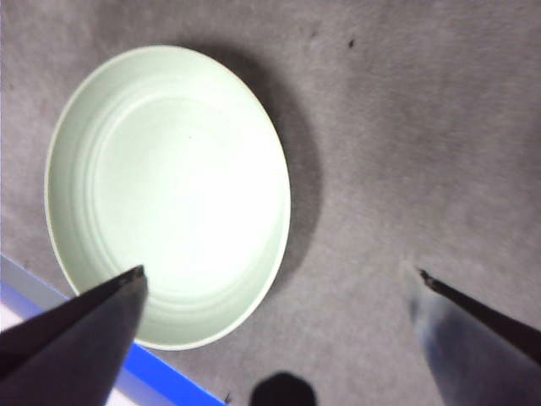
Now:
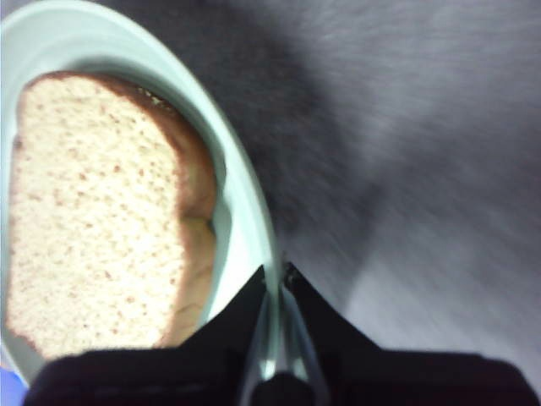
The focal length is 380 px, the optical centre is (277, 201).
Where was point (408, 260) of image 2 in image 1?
[424, 213]
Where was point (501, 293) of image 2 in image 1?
[479, 233]
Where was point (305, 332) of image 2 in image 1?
on the gripper
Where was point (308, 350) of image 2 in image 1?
on the gripper
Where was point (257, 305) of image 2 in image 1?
on the gripper
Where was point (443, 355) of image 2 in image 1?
on the gripper
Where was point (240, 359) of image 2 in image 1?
on the gripper
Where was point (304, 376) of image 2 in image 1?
on the gripper
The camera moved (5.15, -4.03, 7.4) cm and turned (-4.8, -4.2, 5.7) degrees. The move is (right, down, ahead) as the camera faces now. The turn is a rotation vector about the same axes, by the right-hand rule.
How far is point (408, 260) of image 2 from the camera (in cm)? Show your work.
Match in image 1: (424, 213)
Lens distortion: small
With the camera's turn undone = (424, 213) rotated by (4.8, 4.2, -5.7) degrees = (456, 164)
Shift in y = 164 - 260 = -96 px
Pixels from centre = 164 - 201 = -37 px
Depth = (focal length * move down - pixels from centre * move ahead) / shift = (380 * (-4.03) - (-37) * 7.4) / (-96) = (-1531.4 - (-273.8)) / (-96) = -1257.6 / (-96) = 13.1 cm
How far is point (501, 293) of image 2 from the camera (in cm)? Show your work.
Match in image 1: (479, 233)
Lens distortion: small
With the camera's turn undone = (479, 233) rotated by (4.8, 4.2, -5.7) degrees = (517, 179)
Shift in y = 179 - 293 = -114 px
Pixels from centre = 179 - 201 = -22 px
Depth = (focal length * move down - pixels from centre * move ahead) / shift = (380 * (-4.03) - (-22) * 7.4) / (-114) = (-1531.4 - (-162.8)) / (-114) = -1368.6 / (-114) = 12.0 cm
